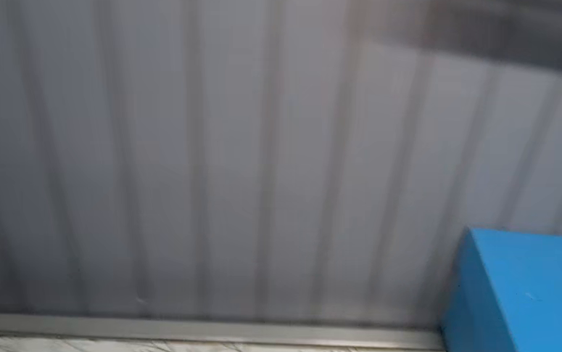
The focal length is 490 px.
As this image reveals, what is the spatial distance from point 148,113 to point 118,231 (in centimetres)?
11.7

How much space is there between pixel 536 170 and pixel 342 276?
20.8cm

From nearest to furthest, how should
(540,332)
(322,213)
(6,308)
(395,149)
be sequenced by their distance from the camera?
(540,332), (395,149), (322,213), (6,308)

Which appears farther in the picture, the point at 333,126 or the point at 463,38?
the point at 333,126

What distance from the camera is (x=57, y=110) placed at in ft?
1.334

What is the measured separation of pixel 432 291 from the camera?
489 millimetres

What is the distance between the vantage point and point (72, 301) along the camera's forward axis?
1.675ft

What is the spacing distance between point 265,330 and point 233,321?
0.139 feet

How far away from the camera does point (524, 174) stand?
1.346 ft

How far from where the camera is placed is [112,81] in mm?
392

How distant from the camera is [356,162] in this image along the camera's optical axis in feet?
1.360

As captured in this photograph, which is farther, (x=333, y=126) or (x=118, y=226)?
(x=118, y=226)

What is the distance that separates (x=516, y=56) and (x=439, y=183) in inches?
4.66

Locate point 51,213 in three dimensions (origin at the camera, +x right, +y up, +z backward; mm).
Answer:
(-189, -33, -456)

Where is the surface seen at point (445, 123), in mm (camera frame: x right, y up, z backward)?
(139, 40, -392)

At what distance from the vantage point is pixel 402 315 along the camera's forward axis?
0.509 m

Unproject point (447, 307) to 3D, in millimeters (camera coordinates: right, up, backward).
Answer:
(176, -129, -478)

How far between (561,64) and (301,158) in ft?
0.722

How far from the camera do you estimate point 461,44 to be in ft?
1.177

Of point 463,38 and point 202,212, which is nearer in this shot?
point 463,38

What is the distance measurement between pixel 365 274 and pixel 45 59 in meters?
0.313

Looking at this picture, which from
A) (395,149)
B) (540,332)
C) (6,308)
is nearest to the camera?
(540,332)

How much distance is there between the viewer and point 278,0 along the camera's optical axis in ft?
1.163
